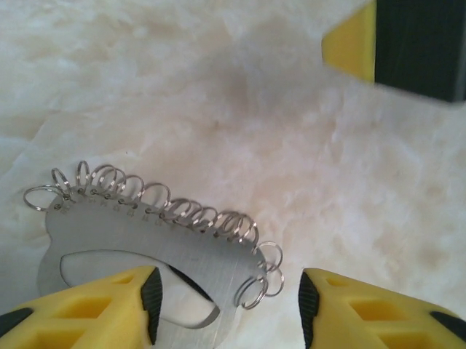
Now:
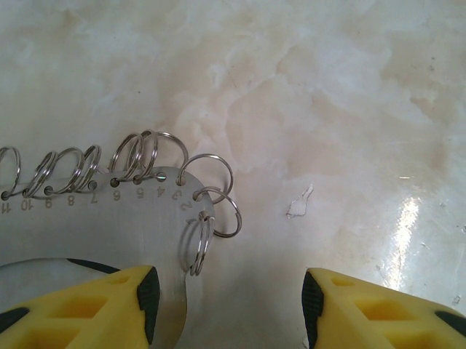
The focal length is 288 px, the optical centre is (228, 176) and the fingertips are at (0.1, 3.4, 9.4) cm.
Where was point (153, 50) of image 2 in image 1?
[257, 168]
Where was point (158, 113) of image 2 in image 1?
[249, 205]
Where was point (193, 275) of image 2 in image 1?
[243, 308]
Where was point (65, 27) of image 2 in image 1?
[213, 129]
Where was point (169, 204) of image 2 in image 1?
[242, 262]
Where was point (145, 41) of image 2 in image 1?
[254, 161]
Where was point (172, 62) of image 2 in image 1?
[266, 179]
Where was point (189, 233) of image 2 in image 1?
[248, 283]
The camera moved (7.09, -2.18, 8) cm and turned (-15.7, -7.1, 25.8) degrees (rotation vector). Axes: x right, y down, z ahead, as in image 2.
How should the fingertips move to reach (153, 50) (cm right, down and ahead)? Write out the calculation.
In image 1: (257, 168)
Lens distortion: small
With the camera's turn undone = (257, 168) rotated by (15.7, 7.1, -25.8) degrees = (270, 67)
Shift in x = 270 − 153 = 117 px
Pixels from centre = 270 − 228 = 42 px
Depth = (focal length × move right − pixels from centre × move ahead) ÷ shift = (288 × 7.09 − 42 × 8) ÷ 117 = (2041.92 − 336) ÷ 117 = 1705.92 ÷ 117 = 14.6 cm
Right of the camera = (x − centre x) × depth ÷ focal length = (153 − 228) × 14.6 ÷ 288 = -3.8 cm
Down from the camera = (y − centre y) × depth ÷ focal length = (50 − 176) × 14.6 ÷ 288 = -6.4 cm
Offset = (right, down, depth) − fingertips = (-3.8, -6.4, 14.6) − (0.1, 3.4, 9.4) = (-3.9, -9.8, 5.2) cm
Is that point where the fingertips would close? no
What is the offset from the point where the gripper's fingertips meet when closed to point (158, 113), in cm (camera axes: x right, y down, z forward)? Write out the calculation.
In image 1: (249, 205)
Lens distortion: small
With the camera's turn undone = (249, 205) rotated by (15.7, 7.1, -25.8) degrees = (278, 107)
Shift in x = 278 − 158 = 120 px
Pixels from centre = 278 − 228 = 50 px
Depth = (focal length × move right − pixels from centre × move ahead) ÷ shift = (288 × 7.09 − 50 × 8) ÷ 120 = (2041.92 − 400) ÷ 120 = 1641.92 ÷ 120 = 13.7 cm
Right of the camera = (x − centre x) × depth ÷ focal length = (158 − 228) × 13.7 ÷ 288 = -3.3 cm
Down from the camera = (y − centre y) × depth ÷ focal length = (113 − 176) × 13.7 ÷ 288 = -3.0 cm
Offset = (right, down, depth) − fingertips = (-3.3, -3.0, 13.7) − (0.1, 3.4, 9.4) = (-3.4, -6.4, 4.3) cm
Is that point where the fingertips would close? no
